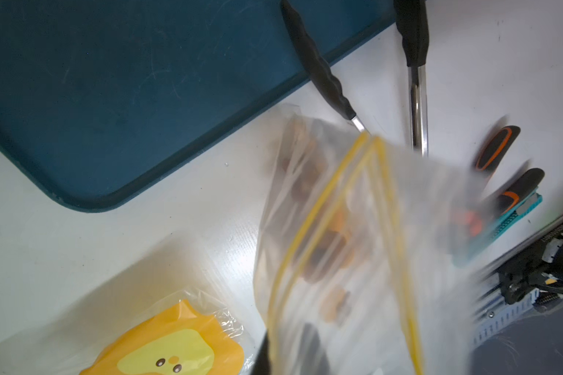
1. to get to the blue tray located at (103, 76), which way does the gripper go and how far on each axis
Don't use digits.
left by thirteen centimetres, up by eight centimetres, forward by thirteen centimetres
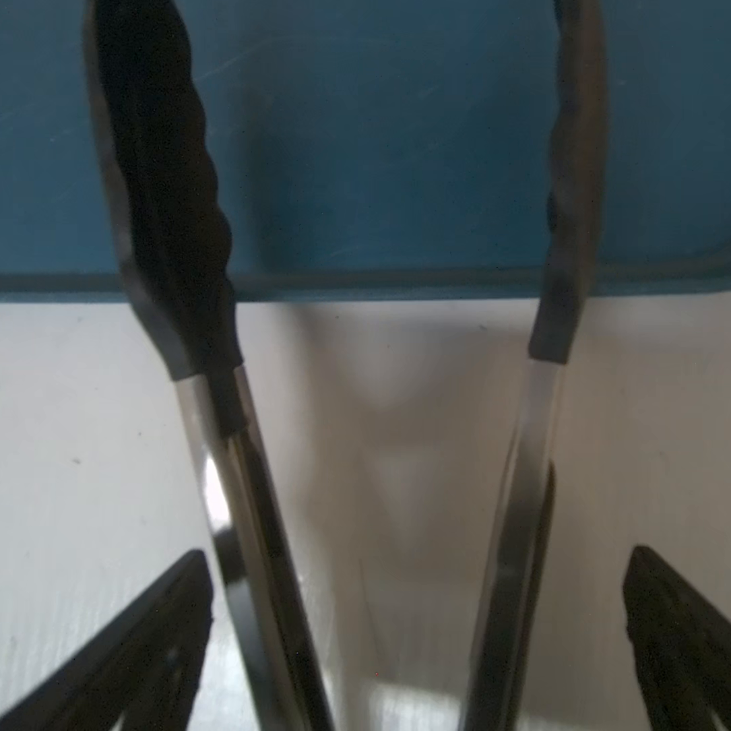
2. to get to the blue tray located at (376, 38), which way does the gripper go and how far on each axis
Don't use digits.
left by one centimetre, up by ten centimetres, forward by nine centimetres
